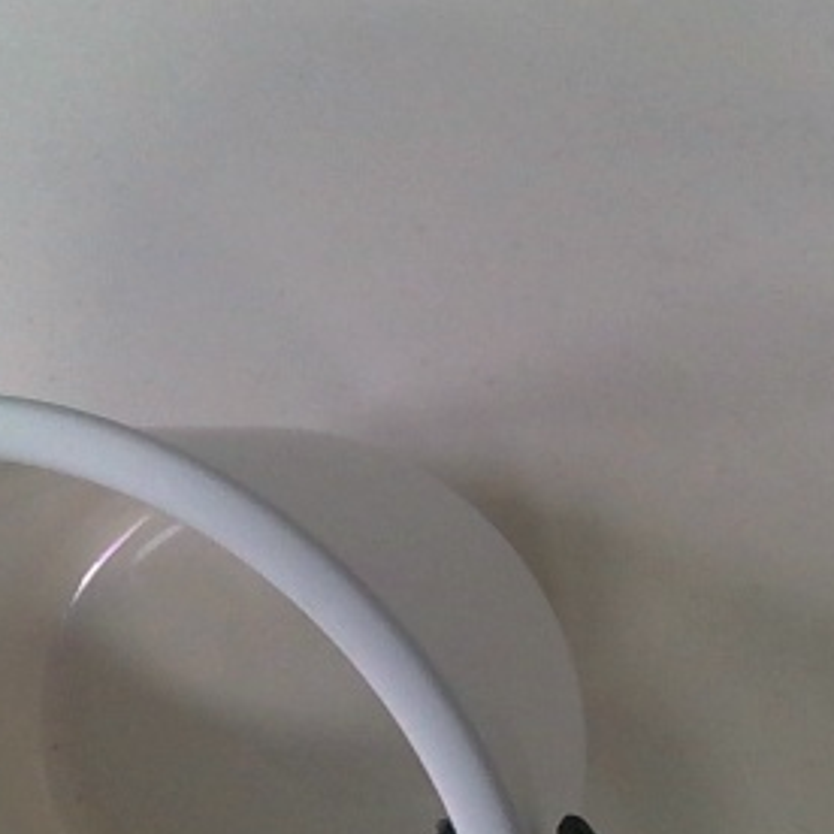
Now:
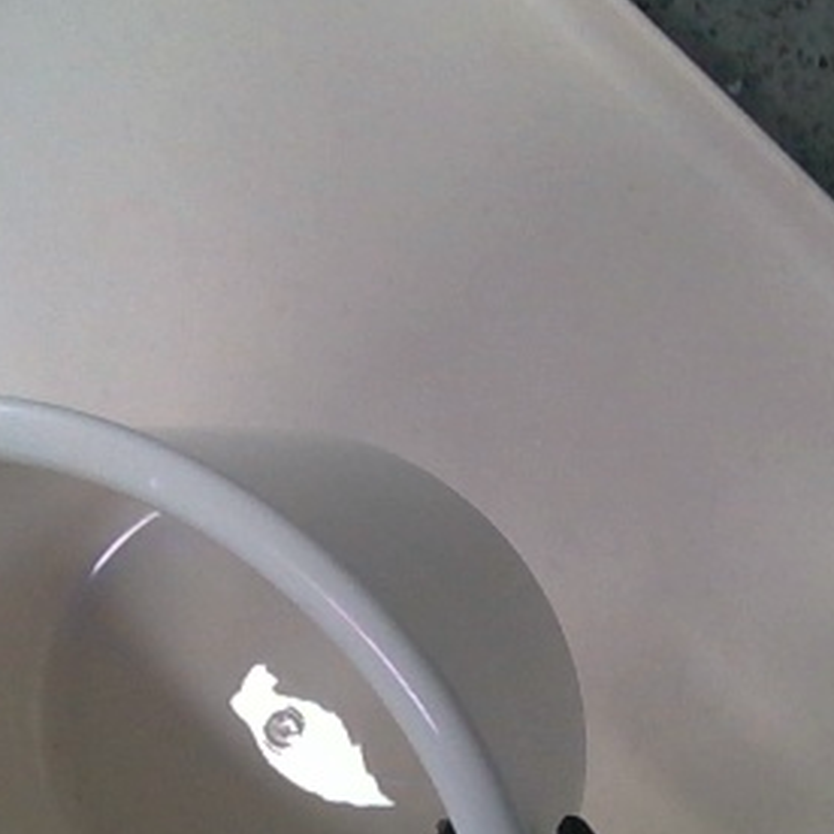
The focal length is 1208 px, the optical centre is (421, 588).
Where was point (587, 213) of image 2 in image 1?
[386, 54]
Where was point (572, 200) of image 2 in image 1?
[365, 49]
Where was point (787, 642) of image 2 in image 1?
[784, 394]
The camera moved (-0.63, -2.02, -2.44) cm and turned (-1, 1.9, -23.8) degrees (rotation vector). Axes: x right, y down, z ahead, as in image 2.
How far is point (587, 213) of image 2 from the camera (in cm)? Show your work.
In image 1: (386, 54)
Lens distortion: small
Without the rotation = (386, 54) rotated by (1, -1.9, 23.8) degrees = (571, 53)
Disparity in y = 53 − 213 = -160 px
Pixels from centre = 53 − 588 = -535 px
Depth = (focal length × move down − pixels from centre × move ahead) / disparity = (1208 × (-2.02) − (-535) × (-2.44)) / (-160) = (-2440.16 − 1305.4) / (-160) = -3745.56 / (-160) = 23.4 cm
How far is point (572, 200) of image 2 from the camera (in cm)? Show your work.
In image 1: (365, 49)
Lens distortion: small
Without the rotation = (365, 49) rotated by (1, -1.9, 23.8) degrees = (554, 40)
Disparity in y = 40 − 200 = -160 px
Pixels from centre = 40 − 588 = -548 px
Depth = (focal length × move down − pixels from centre × move ahead) / disparity = (1208 × (-2.02) − (-548) × (-2.44)) / (-160) = (-2440.16 − 1337.12) / (-160) = -3777.28 / (-160) = 23.6 cm
